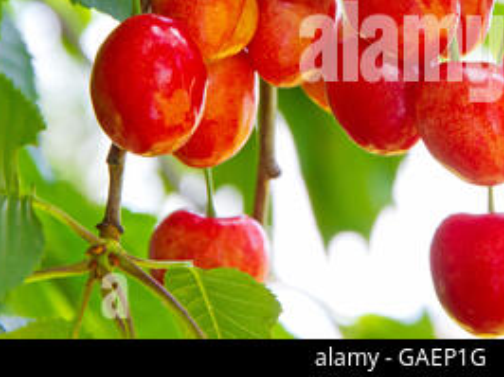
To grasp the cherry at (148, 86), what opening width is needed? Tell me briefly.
The true width of the cherry at (148, 86) is 2.0 cm.
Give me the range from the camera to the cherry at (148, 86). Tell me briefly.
From the lens, the cherry at (148, 86) is about 30.3 cm away.
